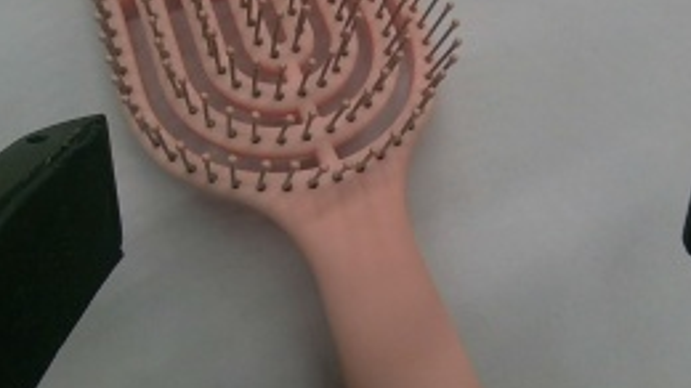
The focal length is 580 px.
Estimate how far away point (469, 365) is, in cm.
10.6
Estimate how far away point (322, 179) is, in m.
0.113
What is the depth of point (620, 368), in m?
0.129
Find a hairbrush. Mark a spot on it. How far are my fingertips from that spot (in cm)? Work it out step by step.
Where the fingertips would meet: at (391, 135), depth ≈ 11.2 cm
Hairbrush: at (280, 25), depth ≈ 13.2 cm
Forward = object depth - fingertip depth = 13.2 - 11.2 = 2.0 cm
Right of the fingertips ≈ -2.4 cm
Down from the fingertips ≈ -2.5 cm
Distance = √(forward² + right² + down²) = √(2.0² + (-2.4)² + (-2.5)²) = 4.0 cm
